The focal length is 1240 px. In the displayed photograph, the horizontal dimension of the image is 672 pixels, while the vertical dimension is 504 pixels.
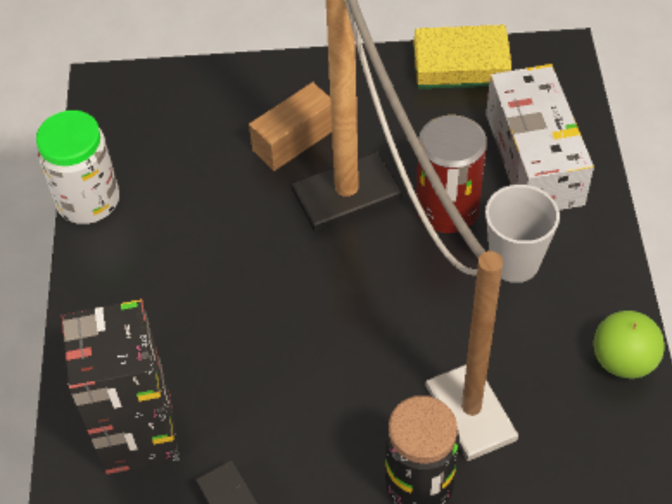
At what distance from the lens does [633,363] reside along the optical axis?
1172mm

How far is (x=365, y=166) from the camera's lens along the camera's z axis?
4.407 ft

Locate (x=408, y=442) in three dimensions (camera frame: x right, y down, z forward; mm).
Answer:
(60, 158, 1047)

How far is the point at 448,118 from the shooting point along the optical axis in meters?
1.24

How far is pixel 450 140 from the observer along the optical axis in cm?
122.4

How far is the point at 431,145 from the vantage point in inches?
48.06

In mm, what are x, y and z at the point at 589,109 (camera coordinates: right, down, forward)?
(282, -159, 1397)

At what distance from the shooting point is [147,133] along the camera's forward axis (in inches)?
54.99

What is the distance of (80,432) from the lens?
119.4 centimetres

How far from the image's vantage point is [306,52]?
1.46 metres

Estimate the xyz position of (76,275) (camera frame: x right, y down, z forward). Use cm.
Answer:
(-27.2, 2.5, 129.4)

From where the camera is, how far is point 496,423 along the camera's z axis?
3.850 feet

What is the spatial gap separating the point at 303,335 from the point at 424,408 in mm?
217
